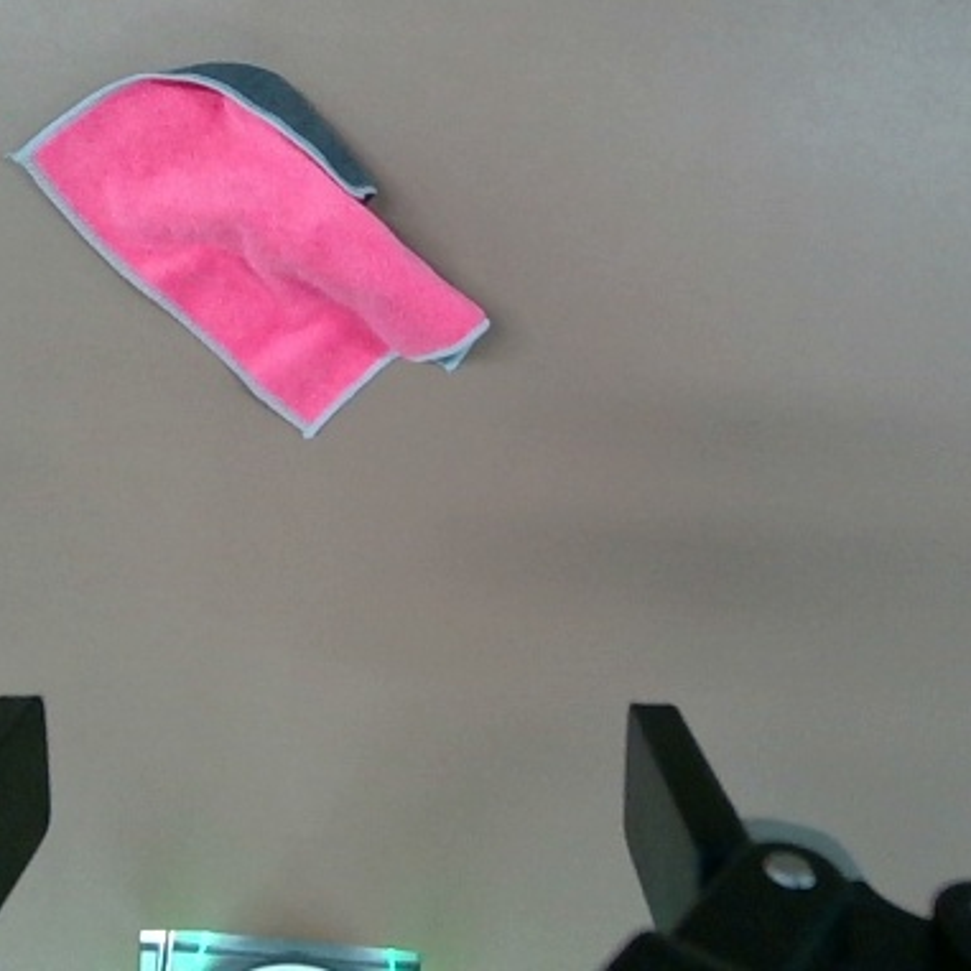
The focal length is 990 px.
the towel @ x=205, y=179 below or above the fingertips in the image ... above
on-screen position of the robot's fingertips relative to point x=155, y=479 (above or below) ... below
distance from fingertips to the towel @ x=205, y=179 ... 44 centimetres
